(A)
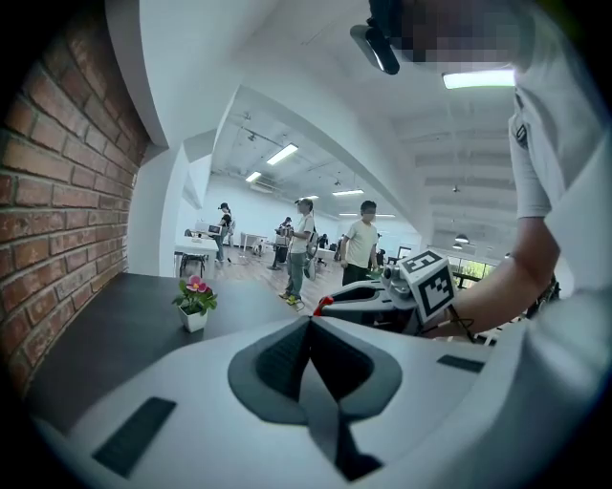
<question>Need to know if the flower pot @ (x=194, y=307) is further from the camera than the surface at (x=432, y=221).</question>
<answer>no</answer>
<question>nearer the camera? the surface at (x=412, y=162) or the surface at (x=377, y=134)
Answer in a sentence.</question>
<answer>That's the surface at (x=377, y=134).</answer>
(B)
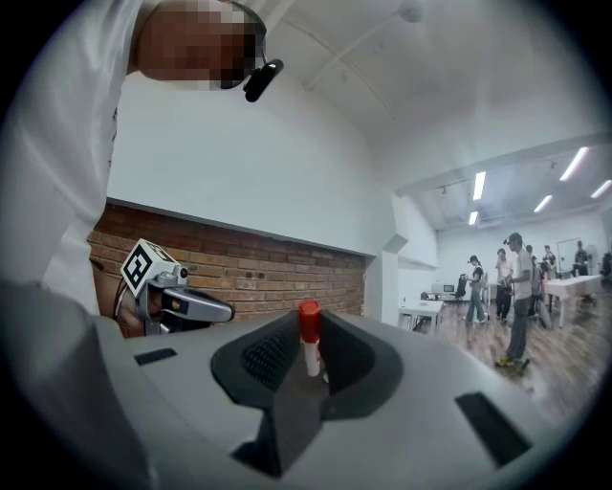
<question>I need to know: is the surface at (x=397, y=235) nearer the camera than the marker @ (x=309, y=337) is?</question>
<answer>no</answer>
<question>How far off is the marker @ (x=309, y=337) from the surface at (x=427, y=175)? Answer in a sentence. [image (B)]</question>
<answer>The distance is about 1.70 metres.</answer>
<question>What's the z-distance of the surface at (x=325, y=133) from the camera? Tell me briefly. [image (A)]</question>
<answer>Around 1.24 metres.</answer>
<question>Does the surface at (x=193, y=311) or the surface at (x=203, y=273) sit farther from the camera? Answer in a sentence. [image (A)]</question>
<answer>The surface at (x=203, y=273) is further away.</answer>
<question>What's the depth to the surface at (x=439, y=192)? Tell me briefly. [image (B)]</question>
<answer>Roughly 2.73 metres from the viewpoint.</answer>
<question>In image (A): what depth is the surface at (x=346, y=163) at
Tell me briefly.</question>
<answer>Close to 1.71 metres.</answer>
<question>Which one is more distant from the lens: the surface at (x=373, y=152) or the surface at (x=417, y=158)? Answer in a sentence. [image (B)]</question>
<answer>The surface at (x=373, y=152) lies farther out.</answer>
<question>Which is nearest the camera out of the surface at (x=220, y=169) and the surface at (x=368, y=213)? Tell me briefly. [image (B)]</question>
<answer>Looks like the surface at (x=220, y=169).</answer>
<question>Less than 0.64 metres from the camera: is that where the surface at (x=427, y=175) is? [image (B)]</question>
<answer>no</answer>
